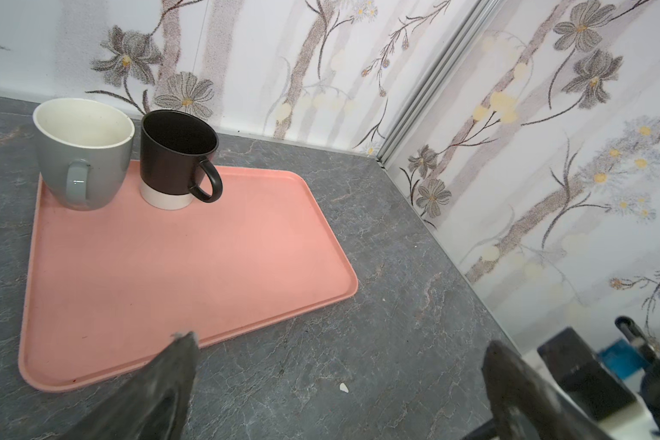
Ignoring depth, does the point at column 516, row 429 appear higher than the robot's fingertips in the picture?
No.
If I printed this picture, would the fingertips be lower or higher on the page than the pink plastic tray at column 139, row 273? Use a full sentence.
The fingertips are lower in the picture.
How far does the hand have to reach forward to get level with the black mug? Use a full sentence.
Depth-wise, along the approach, the black mug lies in front of the fingers by 0.330 meters.
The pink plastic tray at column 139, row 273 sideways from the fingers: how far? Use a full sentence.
Centering the tool tip on the pink plastic tray calls for a sideways translation of 0.222 meters to the left.
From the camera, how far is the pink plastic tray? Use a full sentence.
The camera is separated from the pink plastic tray by 0.323 meters.
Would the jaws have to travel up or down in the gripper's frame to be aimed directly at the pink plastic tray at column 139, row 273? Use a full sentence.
To aim directly at the pink plastic tray at column 139, row 273, the end effector must shift, in its own frame, down.
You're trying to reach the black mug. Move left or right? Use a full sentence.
The black mug is positioned to the gripper's left.
